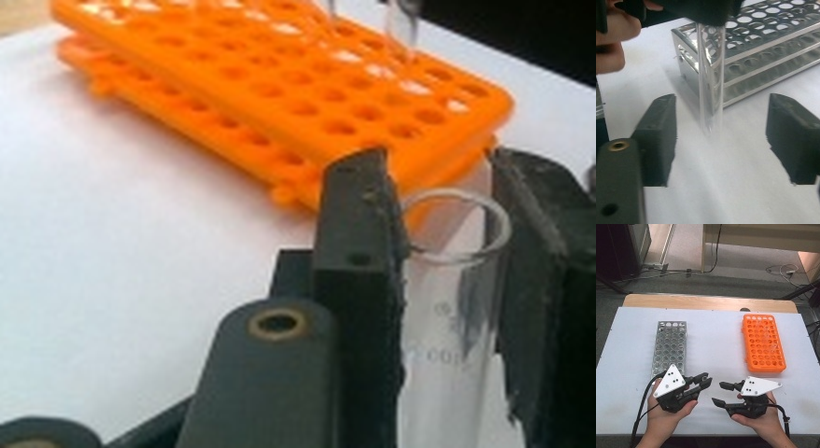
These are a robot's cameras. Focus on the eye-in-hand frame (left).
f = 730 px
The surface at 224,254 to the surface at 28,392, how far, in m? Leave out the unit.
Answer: 0.101
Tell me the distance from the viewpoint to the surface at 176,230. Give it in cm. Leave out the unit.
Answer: 34.5
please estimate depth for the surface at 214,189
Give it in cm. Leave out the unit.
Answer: 37.1
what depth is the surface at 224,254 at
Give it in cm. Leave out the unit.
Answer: 33.4
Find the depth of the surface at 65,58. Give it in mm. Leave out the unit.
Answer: 428
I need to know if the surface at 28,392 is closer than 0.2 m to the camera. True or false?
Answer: false
